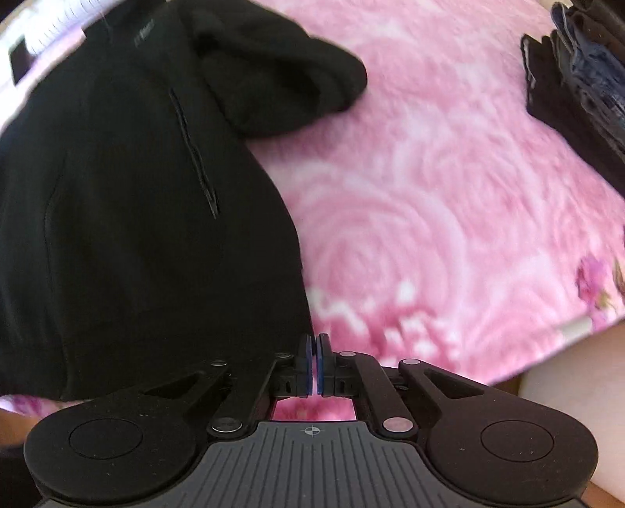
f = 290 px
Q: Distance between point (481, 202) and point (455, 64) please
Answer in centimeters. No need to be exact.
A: roughly 19 cm
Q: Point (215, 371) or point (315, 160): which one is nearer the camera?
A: point (215, 371)
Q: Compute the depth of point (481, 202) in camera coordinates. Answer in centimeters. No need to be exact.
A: roughly 21 cm
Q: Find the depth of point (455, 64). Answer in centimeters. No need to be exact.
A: roughly 25 cm
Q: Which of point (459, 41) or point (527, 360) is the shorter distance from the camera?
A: point (527, 360)
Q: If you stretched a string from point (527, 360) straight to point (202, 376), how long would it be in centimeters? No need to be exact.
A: roughly 24 cm
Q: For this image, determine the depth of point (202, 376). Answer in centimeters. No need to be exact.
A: roughly 8 cm
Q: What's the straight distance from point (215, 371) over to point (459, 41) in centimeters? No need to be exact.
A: roughly 44 cm
